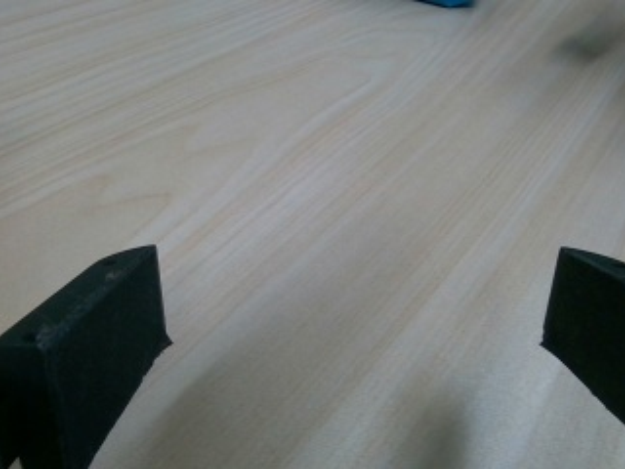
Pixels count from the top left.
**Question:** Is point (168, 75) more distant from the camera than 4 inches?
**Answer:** yes

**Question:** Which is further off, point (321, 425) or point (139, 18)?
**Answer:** point (139, 18)

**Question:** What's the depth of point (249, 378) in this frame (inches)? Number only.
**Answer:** 4.4

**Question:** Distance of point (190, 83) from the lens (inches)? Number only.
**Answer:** 7.3

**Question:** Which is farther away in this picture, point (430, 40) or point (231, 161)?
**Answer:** point (430, 40)

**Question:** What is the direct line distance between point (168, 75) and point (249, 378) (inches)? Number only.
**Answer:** 5.5

